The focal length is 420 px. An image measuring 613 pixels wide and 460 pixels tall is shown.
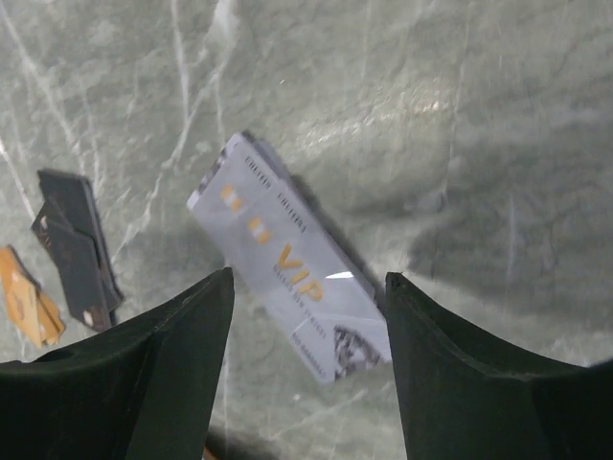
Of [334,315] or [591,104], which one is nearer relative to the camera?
[591,104]

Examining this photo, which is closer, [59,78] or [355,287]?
[355,287]

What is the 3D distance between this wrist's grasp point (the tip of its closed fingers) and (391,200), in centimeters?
4.2

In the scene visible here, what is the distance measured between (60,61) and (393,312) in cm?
22.0

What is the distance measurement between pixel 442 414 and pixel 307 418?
0.164 metres

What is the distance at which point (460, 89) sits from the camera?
12.3 cm

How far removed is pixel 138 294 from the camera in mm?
272

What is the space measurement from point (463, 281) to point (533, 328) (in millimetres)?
27

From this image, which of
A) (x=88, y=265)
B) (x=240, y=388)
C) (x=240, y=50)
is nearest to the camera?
(x=240, y=50)

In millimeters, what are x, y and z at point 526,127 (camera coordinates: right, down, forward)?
(64, -30, 117)

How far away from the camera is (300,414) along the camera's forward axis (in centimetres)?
22.6

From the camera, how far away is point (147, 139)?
21.1 cm

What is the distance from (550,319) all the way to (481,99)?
0.075 m

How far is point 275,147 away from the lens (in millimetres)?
169

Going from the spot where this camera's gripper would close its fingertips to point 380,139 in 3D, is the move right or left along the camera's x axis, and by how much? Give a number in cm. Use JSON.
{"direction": "right", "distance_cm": 2.6}

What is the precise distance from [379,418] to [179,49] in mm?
188

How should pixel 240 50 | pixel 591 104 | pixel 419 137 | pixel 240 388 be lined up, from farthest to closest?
pixel 240 388, pixel 240 50, pixel 419 137, pixel 591 104

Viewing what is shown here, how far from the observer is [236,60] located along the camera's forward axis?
16.4cm

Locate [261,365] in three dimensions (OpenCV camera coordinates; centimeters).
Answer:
(-2.4, 7.4, 22.8)

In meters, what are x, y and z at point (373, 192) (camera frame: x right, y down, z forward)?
(0.025, -0.014, 0.152)

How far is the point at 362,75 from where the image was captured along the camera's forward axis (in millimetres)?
139

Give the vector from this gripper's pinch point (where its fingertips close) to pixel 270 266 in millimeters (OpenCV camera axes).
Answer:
(-16, -1, 43)

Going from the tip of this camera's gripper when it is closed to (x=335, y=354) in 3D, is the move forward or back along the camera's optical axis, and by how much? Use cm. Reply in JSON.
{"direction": "forward", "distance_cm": 4.1}

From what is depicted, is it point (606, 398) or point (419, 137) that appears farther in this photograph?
point (419, 137)

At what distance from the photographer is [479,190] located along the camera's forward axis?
13.1cm

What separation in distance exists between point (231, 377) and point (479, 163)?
19.0 cm

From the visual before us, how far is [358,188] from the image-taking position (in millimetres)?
155
